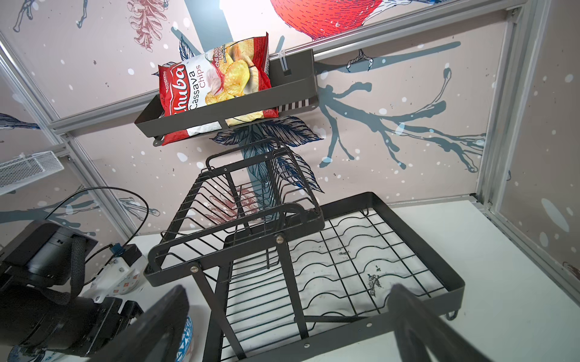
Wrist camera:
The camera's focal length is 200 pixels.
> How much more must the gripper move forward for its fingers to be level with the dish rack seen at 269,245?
4.2 inches
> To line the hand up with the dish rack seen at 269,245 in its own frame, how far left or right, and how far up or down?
left 0.8 inches, down 2.9 inches
